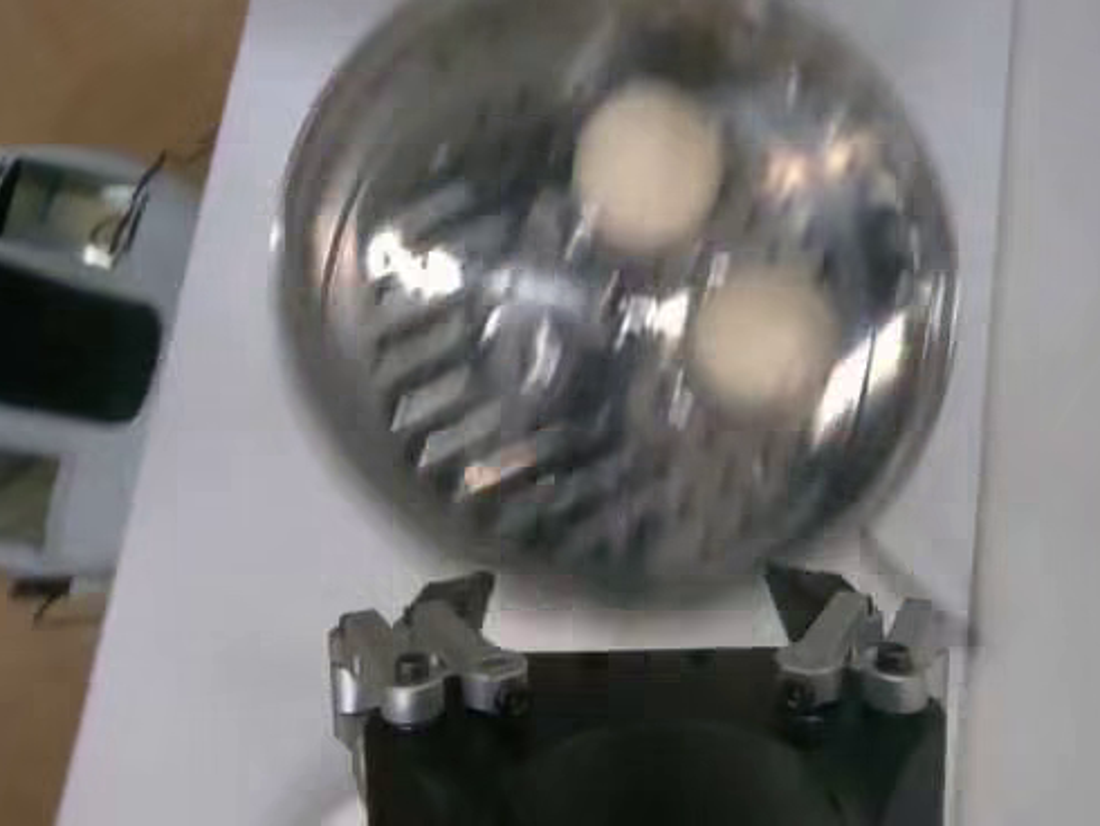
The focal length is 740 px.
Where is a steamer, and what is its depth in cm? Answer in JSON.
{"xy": [452, 425], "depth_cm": 36.8}
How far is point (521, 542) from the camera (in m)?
0.365
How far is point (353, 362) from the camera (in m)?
0.364
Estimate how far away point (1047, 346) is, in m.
0.568
